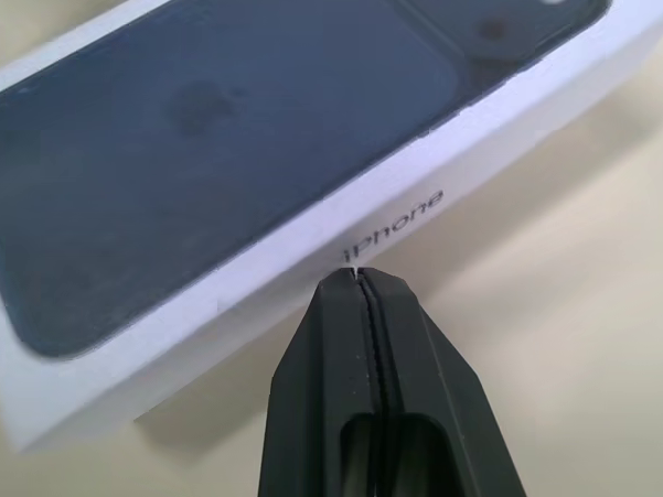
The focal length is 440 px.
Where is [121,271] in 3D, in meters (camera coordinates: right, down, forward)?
(-0.042, 0.005, 0.086)

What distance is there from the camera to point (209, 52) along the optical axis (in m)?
0.107

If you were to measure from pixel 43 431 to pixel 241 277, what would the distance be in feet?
0.146

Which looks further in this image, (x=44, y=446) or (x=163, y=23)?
(x=163, y=23)

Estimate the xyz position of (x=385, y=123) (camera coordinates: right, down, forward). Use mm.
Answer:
(12, -27, 95)

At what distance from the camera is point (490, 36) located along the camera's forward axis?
0.101 meters

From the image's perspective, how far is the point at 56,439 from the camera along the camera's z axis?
7.9 cm

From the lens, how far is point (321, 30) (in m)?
0.107

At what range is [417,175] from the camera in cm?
9.0

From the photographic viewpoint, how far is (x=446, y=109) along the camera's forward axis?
0.095m

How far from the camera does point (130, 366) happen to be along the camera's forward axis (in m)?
0.078

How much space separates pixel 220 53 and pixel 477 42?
0.061m

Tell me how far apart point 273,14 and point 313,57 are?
0.061 ft

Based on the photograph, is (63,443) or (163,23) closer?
(63,443)

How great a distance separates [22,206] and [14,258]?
0.013 m

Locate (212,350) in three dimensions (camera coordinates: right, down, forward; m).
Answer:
(-0.025, 0.022, 0.091)

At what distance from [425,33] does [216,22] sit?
0.172 ft

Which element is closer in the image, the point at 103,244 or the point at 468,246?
the point at 103,244

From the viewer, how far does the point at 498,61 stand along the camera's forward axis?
0.098 metres

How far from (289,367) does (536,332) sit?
0.269ft

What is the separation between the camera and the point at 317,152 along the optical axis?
0.308ft
